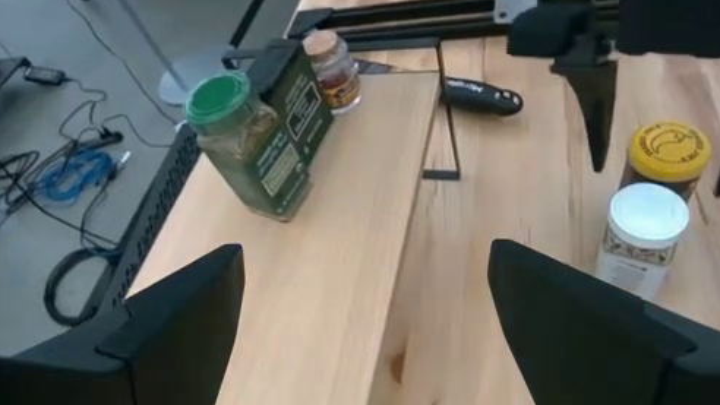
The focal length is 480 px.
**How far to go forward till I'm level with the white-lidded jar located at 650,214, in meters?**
I'd say 0.190 m.

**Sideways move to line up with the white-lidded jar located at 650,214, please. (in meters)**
From here, 0.201 m right.

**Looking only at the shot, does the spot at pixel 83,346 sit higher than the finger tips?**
No.

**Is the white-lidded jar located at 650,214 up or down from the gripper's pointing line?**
It's down.

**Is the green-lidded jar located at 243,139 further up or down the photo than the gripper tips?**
The green-lidded jar located at 243,139 is further up in the photo.

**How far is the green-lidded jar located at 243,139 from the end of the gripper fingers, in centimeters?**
The green-lidded jar located at 243,139 is 19.4 cm away.

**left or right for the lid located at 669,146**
I'm going with right.

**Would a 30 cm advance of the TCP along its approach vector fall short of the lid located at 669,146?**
No.

